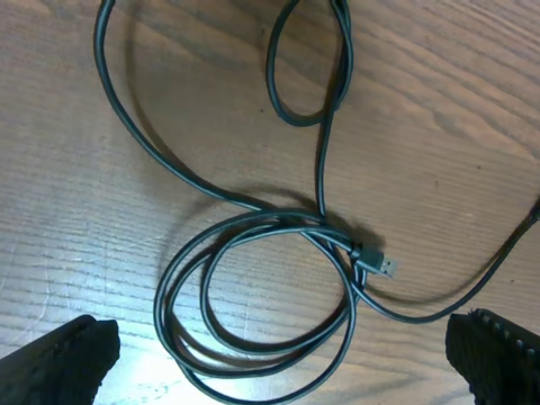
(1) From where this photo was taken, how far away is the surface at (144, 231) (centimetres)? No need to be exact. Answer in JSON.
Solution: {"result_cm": 21}
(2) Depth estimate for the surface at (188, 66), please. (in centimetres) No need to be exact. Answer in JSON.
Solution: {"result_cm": 21}
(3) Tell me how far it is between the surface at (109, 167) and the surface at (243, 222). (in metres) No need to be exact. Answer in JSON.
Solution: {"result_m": 0.08}
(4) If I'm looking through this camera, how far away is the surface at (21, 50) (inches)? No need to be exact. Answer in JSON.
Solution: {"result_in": 7}
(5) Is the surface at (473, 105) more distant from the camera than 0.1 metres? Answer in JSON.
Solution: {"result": true}
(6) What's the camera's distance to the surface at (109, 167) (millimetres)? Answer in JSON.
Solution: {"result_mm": 204}
